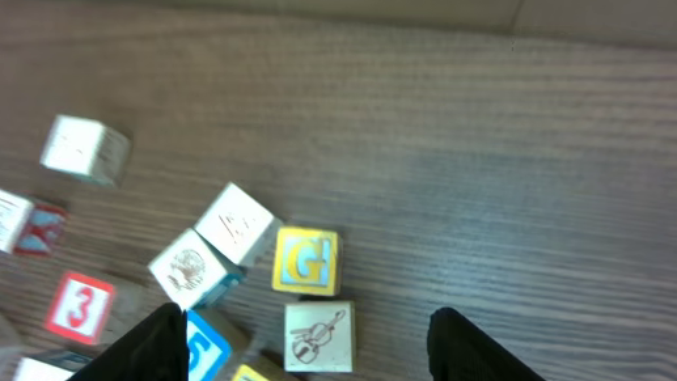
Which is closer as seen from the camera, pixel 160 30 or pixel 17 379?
pixel 17 379

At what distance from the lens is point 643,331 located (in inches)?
8.28

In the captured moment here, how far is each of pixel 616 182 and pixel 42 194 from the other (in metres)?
0.337

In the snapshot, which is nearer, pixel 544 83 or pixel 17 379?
pixel 17 379

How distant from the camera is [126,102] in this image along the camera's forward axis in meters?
0.272

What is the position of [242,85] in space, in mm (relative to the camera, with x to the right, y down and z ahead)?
(-61, -67, 266)

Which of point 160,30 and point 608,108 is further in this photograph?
point 160,30

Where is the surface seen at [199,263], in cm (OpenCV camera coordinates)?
(-6.9, 3.6, 21.0)

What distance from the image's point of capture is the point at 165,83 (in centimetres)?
27.2

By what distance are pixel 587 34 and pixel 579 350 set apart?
17.3cm

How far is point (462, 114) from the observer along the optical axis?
24.6 centimetres

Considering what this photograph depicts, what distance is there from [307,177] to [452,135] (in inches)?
3.40

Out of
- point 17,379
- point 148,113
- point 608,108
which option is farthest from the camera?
point 148,113

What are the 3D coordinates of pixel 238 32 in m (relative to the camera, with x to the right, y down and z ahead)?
(-0.067, -0.106, 0.276)

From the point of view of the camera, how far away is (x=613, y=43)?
0.809 ft

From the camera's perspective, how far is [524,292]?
22.0 centimetres

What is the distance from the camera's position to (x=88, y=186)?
0.260m

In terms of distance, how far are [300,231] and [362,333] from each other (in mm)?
64

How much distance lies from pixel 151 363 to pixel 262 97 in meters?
0.210

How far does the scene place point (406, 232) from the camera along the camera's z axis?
0.233m

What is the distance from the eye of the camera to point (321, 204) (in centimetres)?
24.1

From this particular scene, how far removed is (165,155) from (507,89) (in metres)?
0.209

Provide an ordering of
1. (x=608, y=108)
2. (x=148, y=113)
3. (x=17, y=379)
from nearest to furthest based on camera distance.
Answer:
(x=17, y=379), (x=608, y=108), (x=148, y=113)
